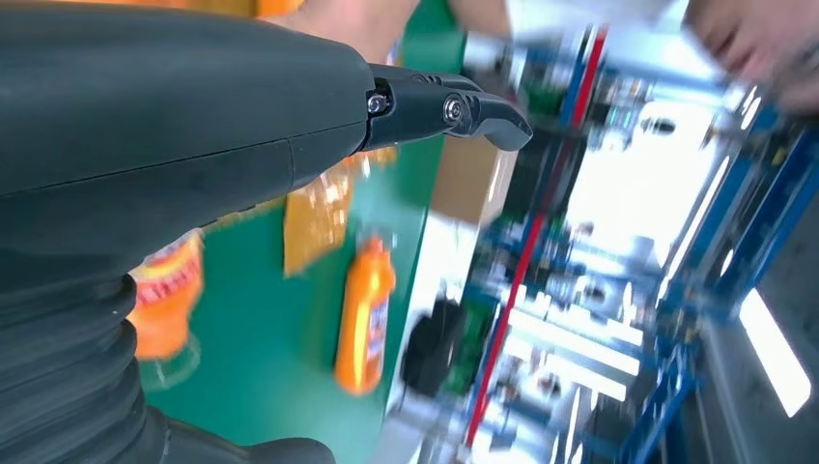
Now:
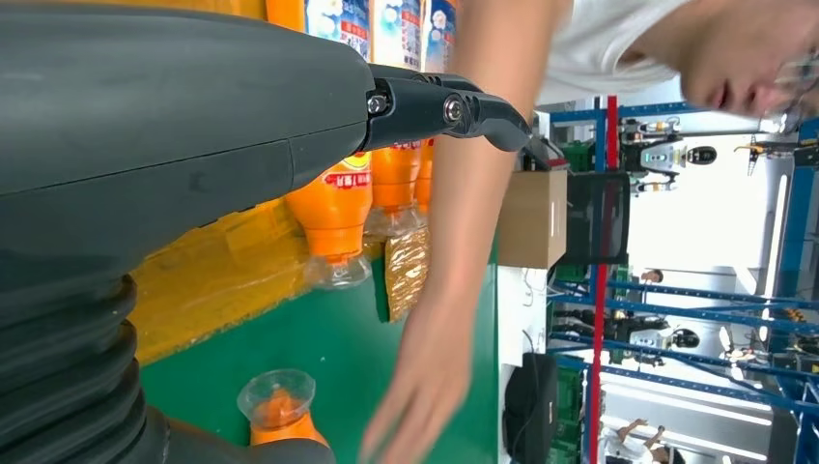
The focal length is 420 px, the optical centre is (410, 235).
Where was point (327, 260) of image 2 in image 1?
hidden
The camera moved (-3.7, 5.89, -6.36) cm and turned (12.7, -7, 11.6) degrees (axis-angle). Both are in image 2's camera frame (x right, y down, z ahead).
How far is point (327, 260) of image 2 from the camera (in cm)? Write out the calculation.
Match in image 1: hidden, so can't triangulate
Estimated depth ≈ 37.1 cm
